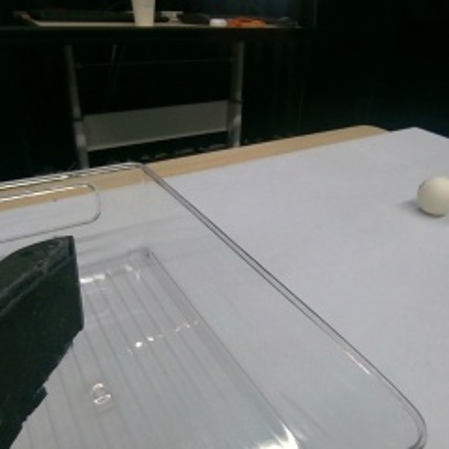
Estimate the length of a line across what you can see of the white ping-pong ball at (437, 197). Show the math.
Physical span ≈ 4.1 cm
Opposite edges: (437, 176), (437, 216)
Apparent span = 216 - 176 = 40 px
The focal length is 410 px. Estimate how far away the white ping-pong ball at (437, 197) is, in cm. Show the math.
Distance = focal length × physical span / apparent span = 410 × 4.1 / 40 = 42.0 cm
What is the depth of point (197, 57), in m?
1.954
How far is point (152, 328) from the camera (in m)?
0.267
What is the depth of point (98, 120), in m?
1.662
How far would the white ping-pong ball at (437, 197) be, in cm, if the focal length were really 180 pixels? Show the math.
Distance = focal length × physical span / apparent span = 180 × 4.1 / 40 = 18.4 cm
